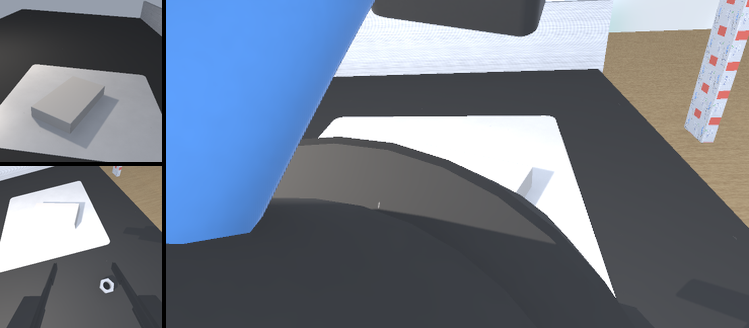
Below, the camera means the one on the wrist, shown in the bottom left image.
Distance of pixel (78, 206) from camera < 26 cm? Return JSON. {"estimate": false}
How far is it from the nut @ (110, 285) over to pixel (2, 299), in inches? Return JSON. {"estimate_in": 12.2}
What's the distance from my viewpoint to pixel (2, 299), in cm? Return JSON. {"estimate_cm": 24.6}
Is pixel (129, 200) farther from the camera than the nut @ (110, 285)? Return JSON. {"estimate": true}
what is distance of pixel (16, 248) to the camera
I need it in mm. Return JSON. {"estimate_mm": 324}
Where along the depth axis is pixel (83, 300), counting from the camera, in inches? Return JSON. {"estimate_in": 9.2}
